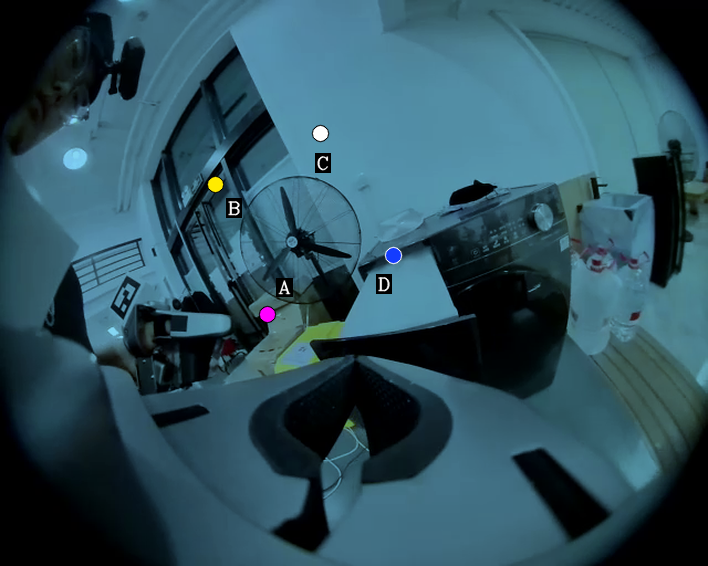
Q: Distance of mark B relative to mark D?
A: 2.75 m
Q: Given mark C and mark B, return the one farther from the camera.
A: mark B
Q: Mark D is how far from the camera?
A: 0.44 m
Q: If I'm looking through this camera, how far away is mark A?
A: 1.53 m
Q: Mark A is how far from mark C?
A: 1.66 m
